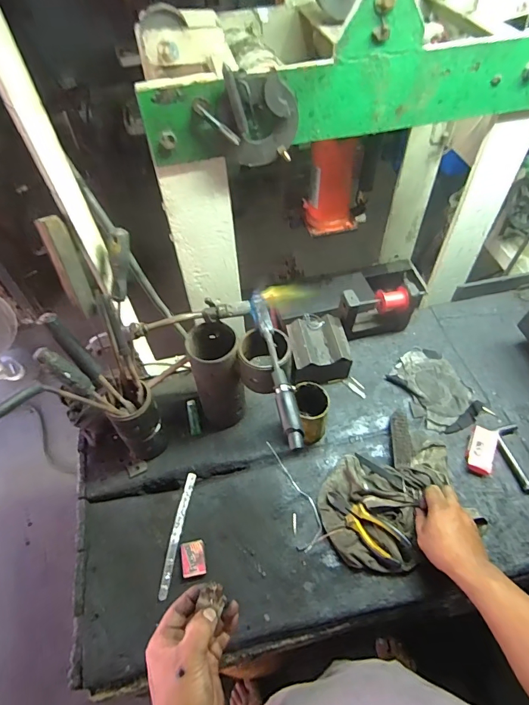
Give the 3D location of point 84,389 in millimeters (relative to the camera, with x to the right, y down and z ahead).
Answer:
(-286, 58, 648)

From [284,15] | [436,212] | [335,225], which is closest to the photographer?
[284,15]

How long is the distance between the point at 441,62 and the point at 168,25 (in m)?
0.458

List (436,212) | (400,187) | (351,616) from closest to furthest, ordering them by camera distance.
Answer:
(351,616) → (400,187) → (436,212)

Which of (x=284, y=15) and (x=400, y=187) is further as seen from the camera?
(x=400, y=187)

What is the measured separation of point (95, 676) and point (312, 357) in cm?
63.7

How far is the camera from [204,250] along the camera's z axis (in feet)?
2.951

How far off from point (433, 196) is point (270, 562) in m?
1.397

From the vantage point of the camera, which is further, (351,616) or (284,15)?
(284,15)

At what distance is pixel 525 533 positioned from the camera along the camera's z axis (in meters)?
0.707

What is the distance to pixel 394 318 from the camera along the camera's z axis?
96.4 centimetres

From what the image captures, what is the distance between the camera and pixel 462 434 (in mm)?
839

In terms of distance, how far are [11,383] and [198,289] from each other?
161.0 centimetres

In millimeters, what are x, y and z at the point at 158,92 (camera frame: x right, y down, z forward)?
(-164, -401, 629)

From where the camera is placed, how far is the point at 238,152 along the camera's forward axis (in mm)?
725

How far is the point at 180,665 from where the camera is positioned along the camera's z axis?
41.2cm

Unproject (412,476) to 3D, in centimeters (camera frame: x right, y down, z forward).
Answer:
(25.7, 21.6, 71.0)

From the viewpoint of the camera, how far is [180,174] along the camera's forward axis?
74.4 centimetres

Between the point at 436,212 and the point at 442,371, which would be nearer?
the point at 442,371

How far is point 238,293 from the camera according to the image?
1.034 meters

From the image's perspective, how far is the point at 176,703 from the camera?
15.60 inches

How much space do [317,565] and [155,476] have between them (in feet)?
1.137

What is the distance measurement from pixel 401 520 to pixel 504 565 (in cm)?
18.2
